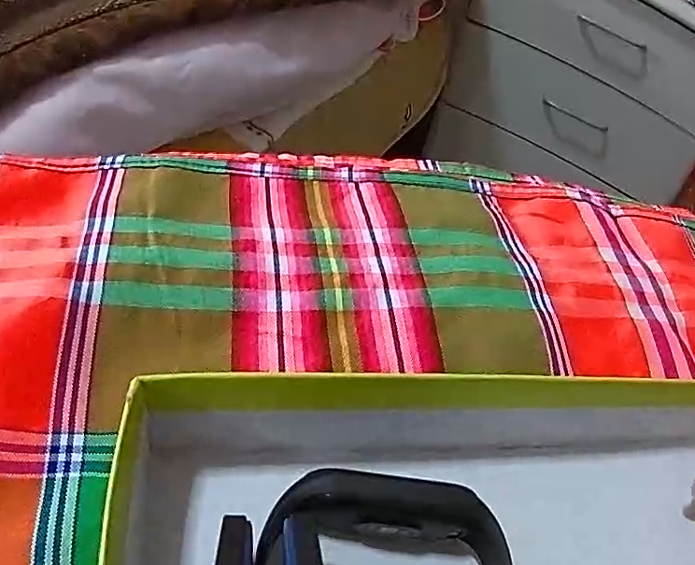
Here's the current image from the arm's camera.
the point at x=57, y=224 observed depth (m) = 0.183
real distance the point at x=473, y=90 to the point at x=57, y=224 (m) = 0.737
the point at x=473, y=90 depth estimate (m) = 0.808
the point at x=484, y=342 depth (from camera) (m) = 0.189
